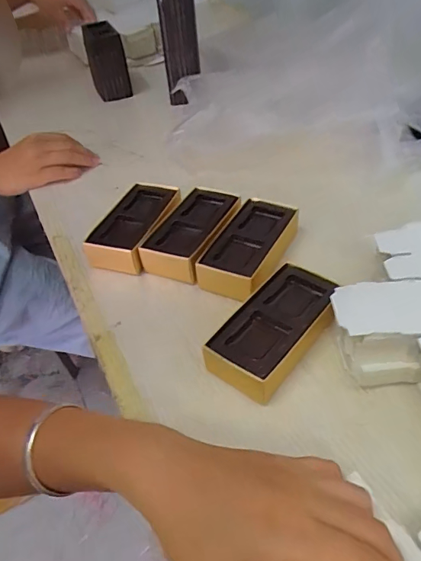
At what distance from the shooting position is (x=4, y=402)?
0.30m

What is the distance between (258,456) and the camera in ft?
0.80

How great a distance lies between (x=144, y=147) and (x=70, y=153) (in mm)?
99

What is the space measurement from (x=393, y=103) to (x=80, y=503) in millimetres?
990

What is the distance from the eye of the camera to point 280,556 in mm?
194

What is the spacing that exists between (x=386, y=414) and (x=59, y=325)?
71.9 centimetres

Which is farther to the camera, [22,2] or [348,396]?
[22,2]

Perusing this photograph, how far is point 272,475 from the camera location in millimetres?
226

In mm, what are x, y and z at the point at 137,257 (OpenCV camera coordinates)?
(-69, -22, 417)

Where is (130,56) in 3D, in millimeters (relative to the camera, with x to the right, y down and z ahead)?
(-159, -447, 873)

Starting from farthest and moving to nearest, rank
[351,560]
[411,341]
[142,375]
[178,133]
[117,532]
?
[117,532] → [178,133] → [142,375] → [411,341] → [351,560]

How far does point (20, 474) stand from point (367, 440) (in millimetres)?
227

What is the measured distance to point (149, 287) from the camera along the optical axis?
0.42 meters

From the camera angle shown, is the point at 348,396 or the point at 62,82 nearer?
the point at 348,396

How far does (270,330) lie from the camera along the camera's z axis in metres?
0.33

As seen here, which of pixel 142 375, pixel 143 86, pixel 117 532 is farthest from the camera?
pixel 117 532

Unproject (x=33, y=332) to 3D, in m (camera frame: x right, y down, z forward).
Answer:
(-0.358, 0.106, 0.886)

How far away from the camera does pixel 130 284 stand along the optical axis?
1.410 feet

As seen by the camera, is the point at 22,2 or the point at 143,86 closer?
the point at 143,86

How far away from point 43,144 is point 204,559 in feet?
1.73

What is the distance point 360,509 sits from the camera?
0.21 m

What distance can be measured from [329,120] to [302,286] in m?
0.26

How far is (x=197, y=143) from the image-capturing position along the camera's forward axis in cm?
54.5
